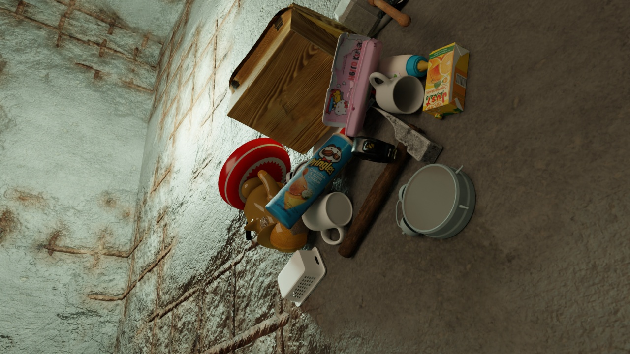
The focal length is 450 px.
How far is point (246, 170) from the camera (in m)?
1.188
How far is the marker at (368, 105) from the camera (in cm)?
101.1
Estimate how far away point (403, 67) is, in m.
0.875
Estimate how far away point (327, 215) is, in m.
0.946
